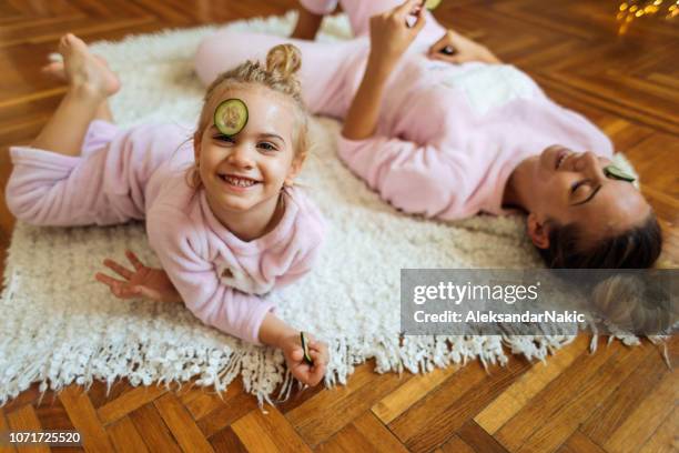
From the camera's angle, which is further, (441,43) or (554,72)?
(554,72)

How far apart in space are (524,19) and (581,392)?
137 centimetres

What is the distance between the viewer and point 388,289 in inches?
30.0

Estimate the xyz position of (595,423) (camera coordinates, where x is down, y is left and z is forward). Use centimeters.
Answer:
(26, -33, 60)

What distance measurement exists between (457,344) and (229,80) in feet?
1.58

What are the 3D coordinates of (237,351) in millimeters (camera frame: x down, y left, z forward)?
(175, 142, 653)

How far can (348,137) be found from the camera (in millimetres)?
983

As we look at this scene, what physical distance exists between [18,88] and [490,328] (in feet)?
4.01

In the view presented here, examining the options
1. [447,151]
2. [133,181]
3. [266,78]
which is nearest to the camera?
[266,78]

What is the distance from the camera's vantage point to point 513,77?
3.29ft

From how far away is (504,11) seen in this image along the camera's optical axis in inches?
67.7

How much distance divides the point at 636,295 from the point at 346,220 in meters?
0.48

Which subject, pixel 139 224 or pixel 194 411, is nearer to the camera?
pixel 194 411

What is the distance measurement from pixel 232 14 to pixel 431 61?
3.02 feet

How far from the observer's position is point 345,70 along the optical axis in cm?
108

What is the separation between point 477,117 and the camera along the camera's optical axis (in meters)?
0.94

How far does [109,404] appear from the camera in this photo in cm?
59

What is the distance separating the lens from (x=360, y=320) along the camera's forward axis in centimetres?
71

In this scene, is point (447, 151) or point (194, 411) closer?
point (194, 411)

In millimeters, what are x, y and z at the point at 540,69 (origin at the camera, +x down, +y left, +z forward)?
(-456, -585, 1353)

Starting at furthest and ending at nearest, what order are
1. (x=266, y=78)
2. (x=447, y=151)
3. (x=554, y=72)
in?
(x=554, y=72) → (x=447, y=151) → (x=266, y=78)

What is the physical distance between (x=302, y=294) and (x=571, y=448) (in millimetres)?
418

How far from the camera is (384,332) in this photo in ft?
2.27
